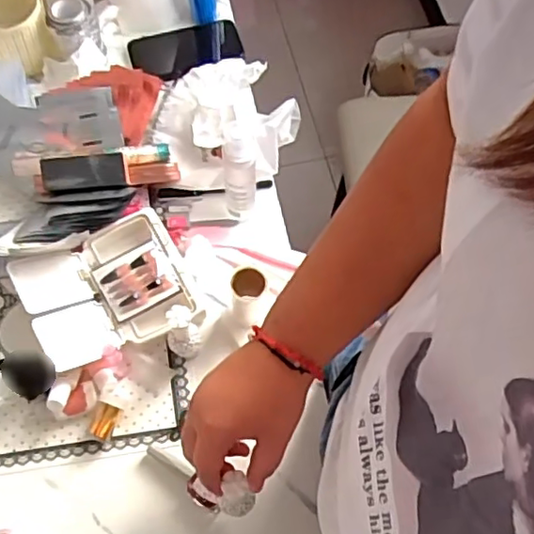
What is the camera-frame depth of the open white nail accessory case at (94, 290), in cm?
64.5
